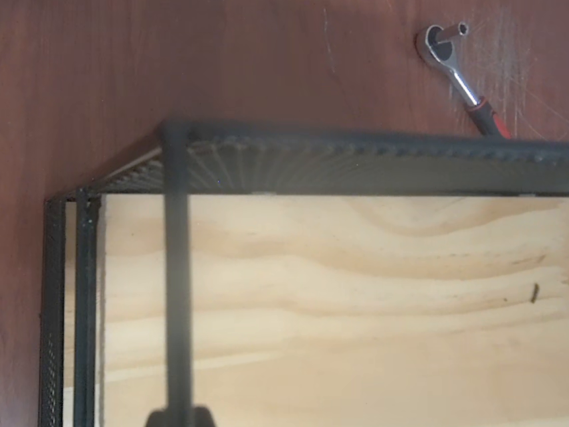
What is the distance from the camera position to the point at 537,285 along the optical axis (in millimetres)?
233

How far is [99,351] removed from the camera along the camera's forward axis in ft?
0.480

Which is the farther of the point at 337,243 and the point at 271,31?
the point at 271,31

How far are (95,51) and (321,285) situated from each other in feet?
0.724

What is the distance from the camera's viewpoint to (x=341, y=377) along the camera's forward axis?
0.185 metres

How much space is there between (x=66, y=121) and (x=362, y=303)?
0.215 metres

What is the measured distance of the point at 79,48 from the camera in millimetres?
279

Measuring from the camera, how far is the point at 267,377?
0.170 m

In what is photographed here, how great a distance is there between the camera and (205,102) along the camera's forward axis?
334mm

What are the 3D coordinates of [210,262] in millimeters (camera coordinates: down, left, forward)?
(16, 27, 158)

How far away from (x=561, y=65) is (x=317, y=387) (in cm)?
51.4

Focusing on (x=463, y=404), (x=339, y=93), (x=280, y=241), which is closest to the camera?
(x=280, y=241)

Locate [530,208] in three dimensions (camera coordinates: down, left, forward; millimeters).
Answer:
(-4, -104, 227)

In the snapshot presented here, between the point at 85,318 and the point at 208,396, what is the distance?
1.95 inches

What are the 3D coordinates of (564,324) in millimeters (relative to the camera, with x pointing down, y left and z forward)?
(44, -122, 243)

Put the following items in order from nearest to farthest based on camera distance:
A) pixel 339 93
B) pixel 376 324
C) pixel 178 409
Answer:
pixel 178 409
pixel 376 324
pixel 339 93

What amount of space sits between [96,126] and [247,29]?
145 mm

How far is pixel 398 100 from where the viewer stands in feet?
1.436

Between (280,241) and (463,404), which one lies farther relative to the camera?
(463,404)

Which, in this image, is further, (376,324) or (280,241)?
(376,324)

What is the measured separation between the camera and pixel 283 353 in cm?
17.3

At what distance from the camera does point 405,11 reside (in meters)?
0.441

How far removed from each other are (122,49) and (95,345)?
0.219 metres
